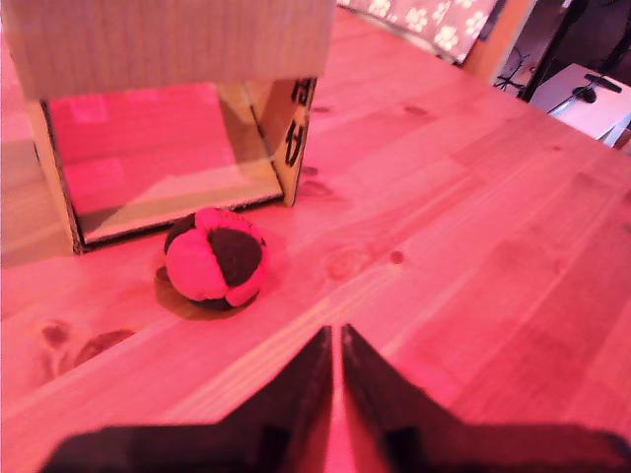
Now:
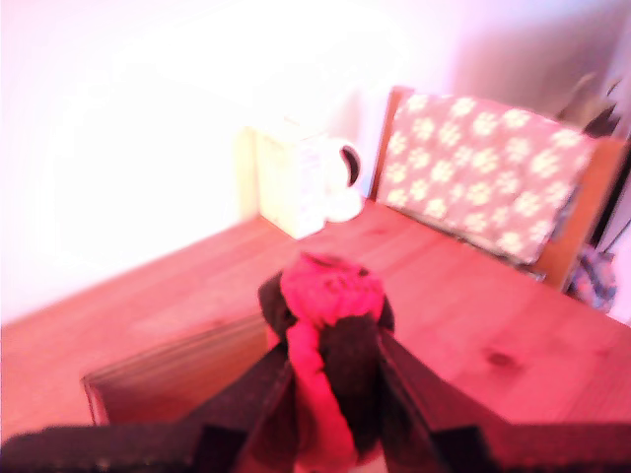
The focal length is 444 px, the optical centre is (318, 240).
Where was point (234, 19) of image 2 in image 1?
out of view
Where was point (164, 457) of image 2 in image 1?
on the gripper
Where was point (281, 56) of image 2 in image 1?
out of view
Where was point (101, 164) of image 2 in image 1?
out of view
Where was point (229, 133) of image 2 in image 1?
out of view
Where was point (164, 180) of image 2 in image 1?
out of view
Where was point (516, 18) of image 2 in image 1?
out of view
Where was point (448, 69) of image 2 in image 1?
out of view
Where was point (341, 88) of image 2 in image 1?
out of view
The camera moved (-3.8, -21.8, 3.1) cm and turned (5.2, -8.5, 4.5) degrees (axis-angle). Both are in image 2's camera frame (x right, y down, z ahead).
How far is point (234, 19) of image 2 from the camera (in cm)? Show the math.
In image 1: out of view, so can't triangulate
Depth by eye ≈ 51.5 cm
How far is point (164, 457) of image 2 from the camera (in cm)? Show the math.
In image 1: it moves with the camera, so can't triangulate
Depth by eye ≈ 5.5 cm
